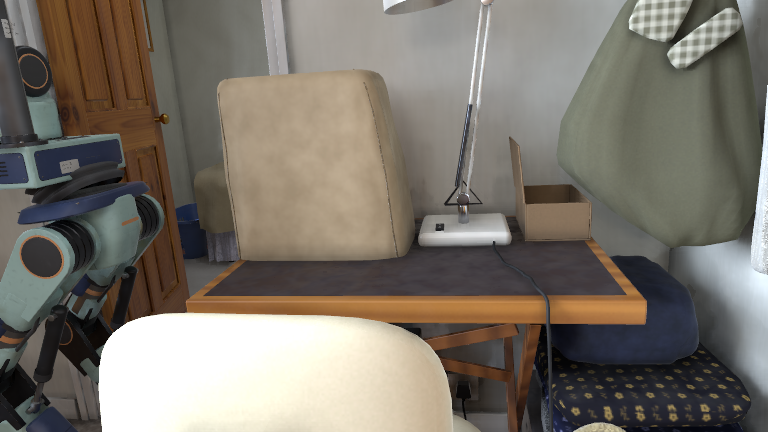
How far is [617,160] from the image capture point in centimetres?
81.1

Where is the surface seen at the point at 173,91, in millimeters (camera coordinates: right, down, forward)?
(-1565, -926, 3770)

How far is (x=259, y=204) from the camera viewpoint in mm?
1013

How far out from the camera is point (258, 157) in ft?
3.259

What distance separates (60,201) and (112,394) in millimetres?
726

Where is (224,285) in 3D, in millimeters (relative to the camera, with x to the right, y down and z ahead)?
(-289, 126, 918)

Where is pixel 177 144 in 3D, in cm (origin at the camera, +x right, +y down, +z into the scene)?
(-154.9, -53.6, 380.4)

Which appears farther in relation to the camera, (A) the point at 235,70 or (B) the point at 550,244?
(A) the point at 235,70

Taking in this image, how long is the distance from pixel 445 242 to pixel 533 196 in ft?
1.022

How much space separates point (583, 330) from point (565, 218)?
0.233 m

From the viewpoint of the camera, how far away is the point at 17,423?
109.8 cm

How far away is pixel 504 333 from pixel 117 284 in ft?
4.629

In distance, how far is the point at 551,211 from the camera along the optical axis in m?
1.029

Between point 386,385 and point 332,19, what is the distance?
1.049 metres

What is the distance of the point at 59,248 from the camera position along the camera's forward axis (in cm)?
98.2

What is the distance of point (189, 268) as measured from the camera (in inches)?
123.12

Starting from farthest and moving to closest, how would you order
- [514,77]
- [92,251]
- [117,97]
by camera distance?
[117,97]
[514,77]
[92,251]

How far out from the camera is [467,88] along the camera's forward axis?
1244mm

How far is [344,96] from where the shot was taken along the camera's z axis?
95.2cm

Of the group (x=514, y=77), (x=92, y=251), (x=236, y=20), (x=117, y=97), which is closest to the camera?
(x=92, y=251)

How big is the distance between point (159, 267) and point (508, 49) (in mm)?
1642

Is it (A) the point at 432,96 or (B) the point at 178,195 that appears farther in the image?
(B) the point at 178,195

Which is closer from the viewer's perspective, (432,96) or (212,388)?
(212,388)
